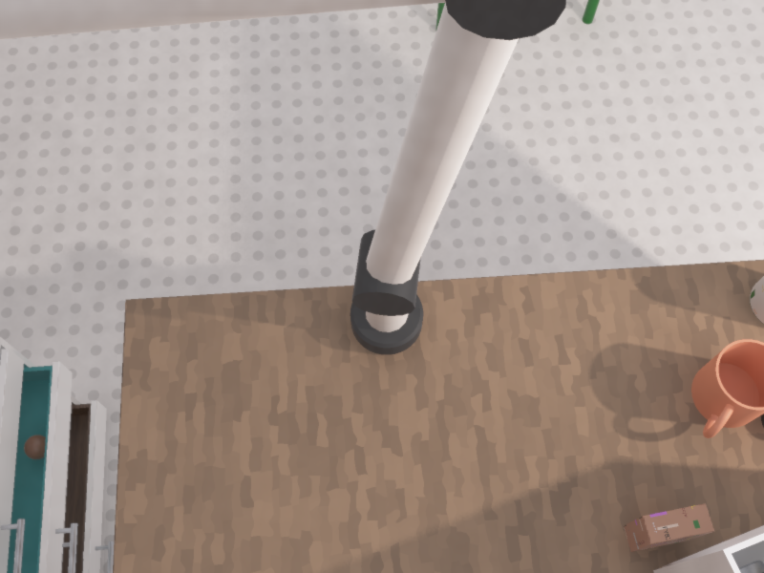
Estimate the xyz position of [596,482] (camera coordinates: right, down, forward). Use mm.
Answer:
(252, 231, 1032)

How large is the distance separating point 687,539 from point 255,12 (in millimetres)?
746

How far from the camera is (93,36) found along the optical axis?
7.361 ft

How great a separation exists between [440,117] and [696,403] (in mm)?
608

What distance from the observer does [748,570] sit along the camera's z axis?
3.073 ft

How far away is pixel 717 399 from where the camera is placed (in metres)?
1.009

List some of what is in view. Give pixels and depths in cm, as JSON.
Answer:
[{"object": "box", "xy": [668, 527], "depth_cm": 93.3}]

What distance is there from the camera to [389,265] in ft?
2.901

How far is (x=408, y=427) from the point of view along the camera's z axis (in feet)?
3.469

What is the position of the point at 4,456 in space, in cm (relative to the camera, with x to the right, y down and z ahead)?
(-61.4, 27.7, 142.4)

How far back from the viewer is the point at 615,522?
1.015 m

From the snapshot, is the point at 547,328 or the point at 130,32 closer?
the point at 547,328

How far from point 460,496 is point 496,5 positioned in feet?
2.182

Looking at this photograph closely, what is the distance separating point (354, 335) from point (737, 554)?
51.1 cm

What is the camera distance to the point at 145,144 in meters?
2.121

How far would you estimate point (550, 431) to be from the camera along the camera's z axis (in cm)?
105.6

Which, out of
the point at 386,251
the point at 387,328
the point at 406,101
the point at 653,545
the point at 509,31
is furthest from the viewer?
the point at 406,101

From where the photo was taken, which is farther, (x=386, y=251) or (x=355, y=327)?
(x=355, y=327)
